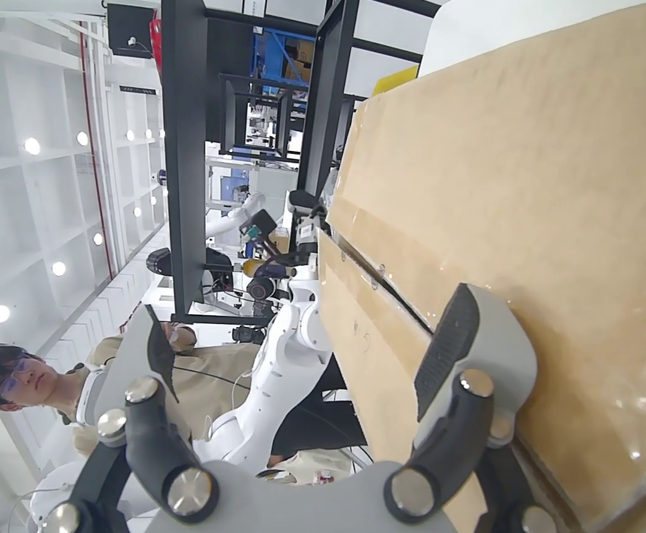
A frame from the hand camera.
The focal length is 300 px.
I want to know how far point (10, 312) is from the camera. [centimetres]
~325.4 centimetres.
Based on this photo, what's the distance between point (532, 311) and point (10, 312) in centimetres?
~492.4 centimetres.
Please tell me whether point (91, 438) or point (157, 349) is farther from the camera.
Point (91, 438).
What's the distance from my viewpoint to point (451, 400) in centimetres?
~7.2 centimetres.
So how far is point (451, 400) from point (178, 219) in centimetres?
~72.7 centimetres.
